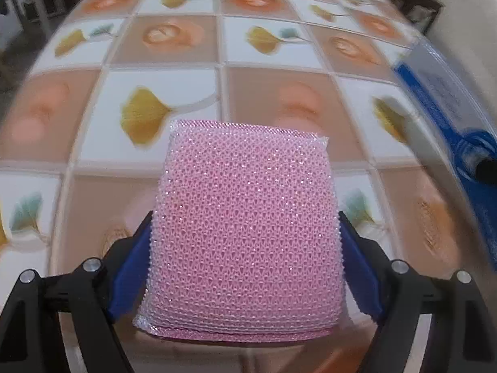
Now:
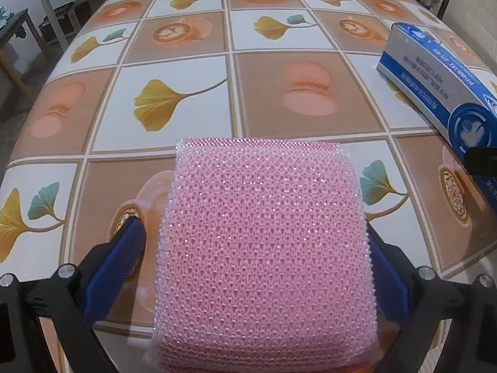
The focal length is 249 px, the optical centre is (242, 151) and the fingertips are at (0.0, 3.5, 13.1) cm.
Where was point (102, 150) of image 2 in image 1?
[87, 160]
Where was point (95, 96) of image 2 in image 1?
[79, 100]
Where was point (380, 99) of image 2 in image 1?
[366, 129]
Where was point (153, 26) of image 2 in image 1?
[142, 25]
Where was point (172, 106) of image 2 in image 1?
[159, 119]
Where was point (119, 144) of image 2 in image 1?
[105, 156]
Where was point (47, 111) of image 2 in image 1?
[29, 112]
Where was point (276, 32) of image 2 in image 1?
[268, 45]
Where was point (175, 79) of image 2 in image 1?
[163, 89]
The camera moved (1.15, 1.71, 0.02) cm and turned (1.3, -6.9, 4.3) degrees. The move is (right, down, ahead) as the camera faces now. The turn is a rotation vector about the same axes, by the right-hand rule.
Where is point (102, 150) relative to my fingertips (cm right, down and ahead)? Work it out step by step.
In image 1: (87, 160)
Lens distortion: too large to triangulate
Estimated depth ~ 13.9 cm
Right of the camera ~ -8.8 cm
Down from the camera ~ -0.1 cm
Offset = (right, down, depth) - fingertips = (-8.8, -0.1, 13.9) - (0.0, 3.5, 13.1) = (-8.8, -3.6, 0.8) cm
Between the fingers? no
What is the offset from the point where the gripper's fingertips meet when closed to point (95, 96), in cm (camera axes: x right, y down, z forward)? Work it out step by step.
In image 1: (79, 100)
Lens distortion: too large to triangulate
Estimated depth ~ 16.8 cm
Right of the camera ~ -11.6 cm
Down from the camera ~ -4.4 cm
Offset = (right, down, depth) - fingertips = (-11.6, -4.4, 16.8) - (0.0, 3.5, 13.1) = (-11.6, -7.9, 3.7) cm
Between the fingers? no
